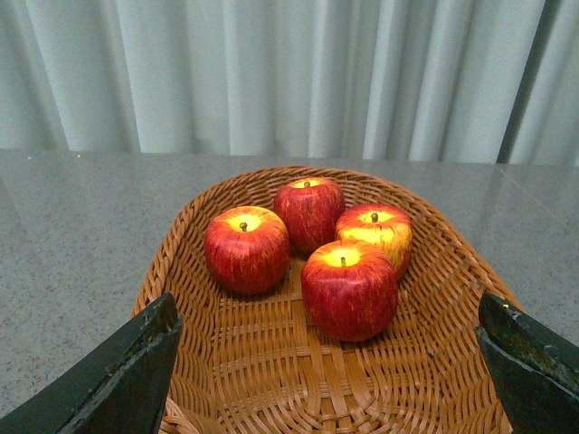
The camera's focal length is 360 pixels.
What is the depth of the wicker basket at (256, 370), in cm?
22.6
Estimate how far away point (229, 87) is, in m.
0.587
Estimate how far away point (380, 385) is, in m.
0.239
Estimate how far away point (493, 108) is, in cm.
59.5
